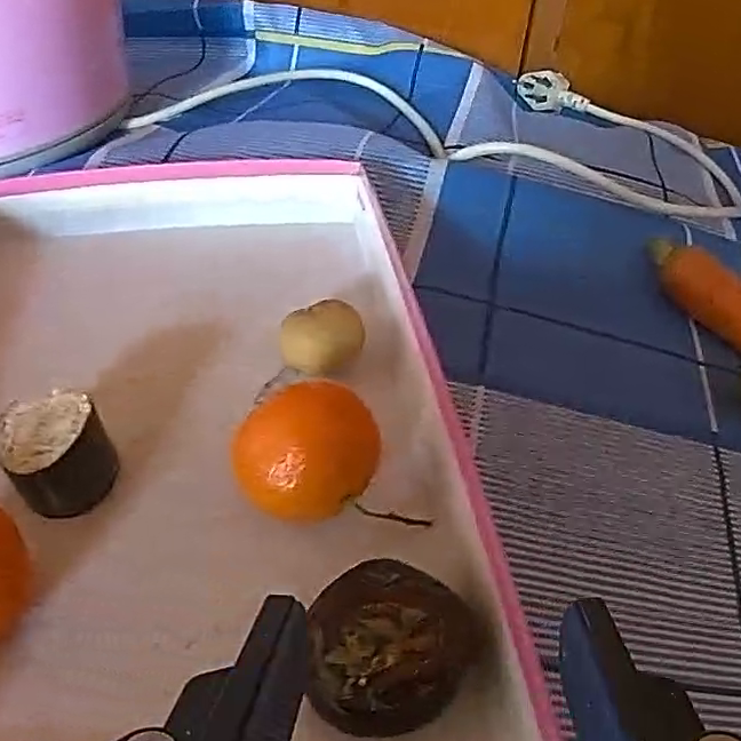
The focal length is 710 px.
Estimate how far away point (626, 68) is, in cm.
45.2
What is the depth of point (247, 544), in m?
0.189
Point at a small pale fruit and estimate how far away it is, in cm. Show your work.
Location: (324, 336)
Edges: (278, 337), (365, 337)
Apparent size = 365 - 278 = 87 px
Actual size ~ 2.9 cm
Distance = focal length * actual size / apparent size = 710 * 2.9 / 87 = 23.7 cm
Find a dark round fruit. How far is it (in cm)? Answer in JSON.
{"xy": [398, 662], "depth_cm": 14.9}
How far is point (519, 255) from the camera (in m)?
0.320
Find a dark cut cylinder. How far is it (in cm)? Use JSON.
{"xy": [61, 456], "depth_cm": 16.8}
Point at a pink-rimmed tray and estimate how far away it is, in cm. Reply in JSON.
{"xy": [424, 368], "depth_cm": 20.8}
